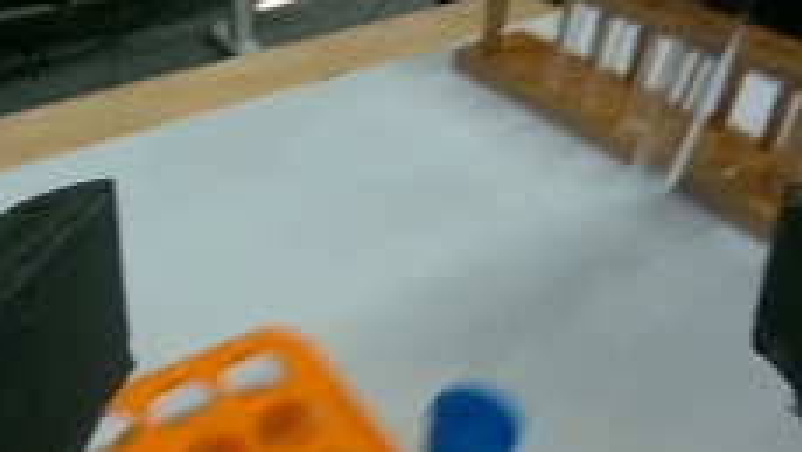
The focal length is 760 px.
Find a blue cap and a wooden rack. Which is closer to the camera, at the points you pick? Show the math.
Blue cap: pixel (471, 415), depth ≈ 13.4 cm
Wooden rack: pixel (744, 166), depth ≈ 40.5 cm
Compare the depths: 13.4 < 40.5
Closer to the camera: blue cap
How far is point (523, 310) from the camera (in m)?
0.33
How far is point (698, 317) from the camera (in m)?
0.33
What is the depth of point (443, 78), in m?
0.51
